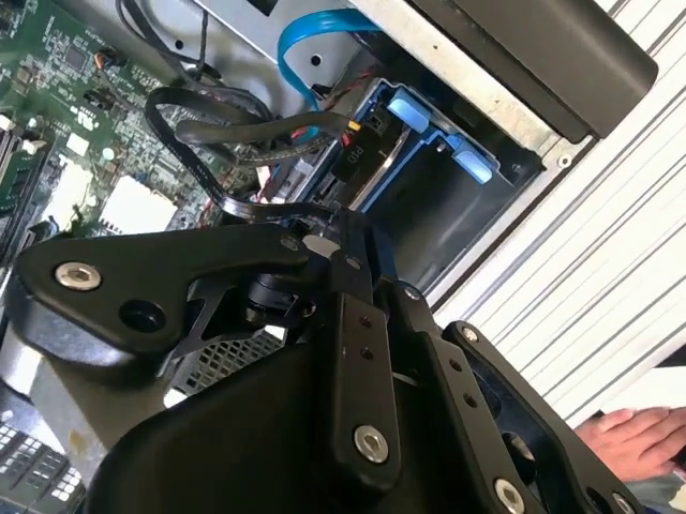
Estimate the true distance between the point at x=479, y=88 and the point at x=416, y=416. I need it in cm. Answer in JSON.

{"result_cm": 11.2}

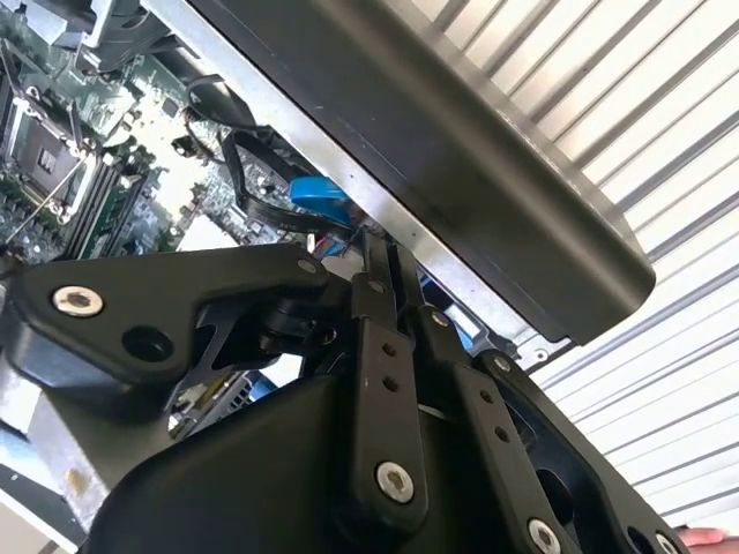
Estimate the true distance between the point at x=300, y=261 and the point at x=24, y=51. I need it in cm. Answer in JSON.

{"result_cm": 38.3}

